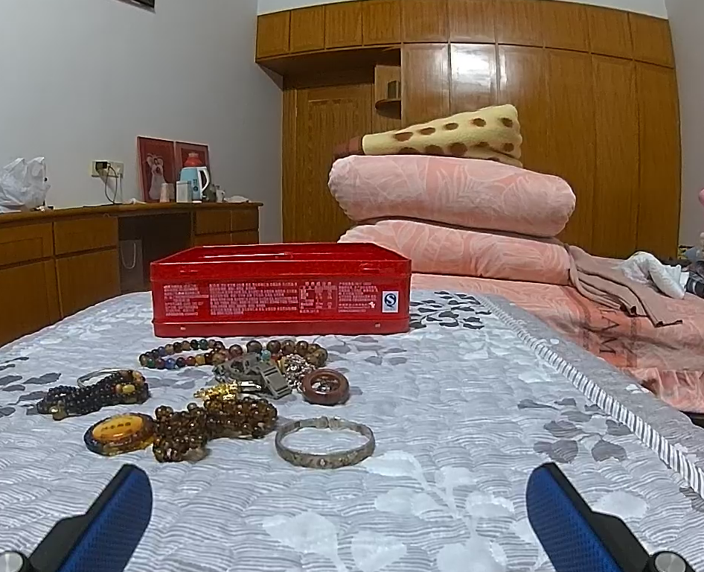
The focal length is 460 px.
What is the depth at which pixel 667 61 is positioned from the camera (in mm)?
2753

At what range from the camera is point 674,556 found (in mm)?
57

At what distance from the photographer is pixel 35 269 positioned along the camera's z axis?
1.459 m

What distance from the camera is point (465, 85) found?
330.5 centimetres

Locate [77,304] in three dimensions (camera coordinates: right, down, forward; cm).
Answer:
(-114.9, 4.9, 167.1)

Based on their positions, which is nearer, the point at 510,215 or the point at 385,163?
the point at 510,215

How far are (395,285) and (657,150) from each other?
3.627 metres

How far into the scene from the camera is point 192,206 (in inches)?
93.80

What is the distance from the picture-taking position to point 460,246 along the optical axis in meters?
1.130

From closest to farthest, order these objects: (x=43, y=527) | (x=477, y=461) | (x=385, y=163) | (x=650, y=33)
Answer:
(x=43, y=527)
(x=477, y=461)
(x=385, y=163)
(x=650, y=33)

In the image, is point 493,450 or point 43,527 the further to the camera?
point 493,450

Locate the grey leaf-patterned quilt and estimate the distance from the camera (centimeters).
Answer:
(413, 526), 14.6 centimeters

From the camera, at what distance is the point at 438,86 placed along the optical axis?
3.364 m

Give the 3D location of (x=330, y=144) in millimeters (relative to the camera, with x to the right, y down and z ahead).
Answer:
(-198, -1328, 4155)

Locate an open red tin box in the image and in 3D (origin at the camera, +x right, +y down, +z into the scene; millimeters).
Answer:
[280, 289], at (-63, 3, 406)

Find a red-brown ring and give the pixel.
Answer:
(325, 386)

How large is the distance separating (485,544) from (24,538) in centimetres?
17.0

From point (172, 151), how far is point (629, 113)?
3410mm

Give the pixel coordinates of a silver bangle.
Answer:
(325, 442)

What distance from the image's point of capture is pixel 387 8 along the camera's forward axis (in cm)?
336.4

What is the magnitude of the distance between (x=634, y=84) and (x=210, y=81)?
3308mm

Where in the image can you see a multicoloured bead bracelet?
(182,352)
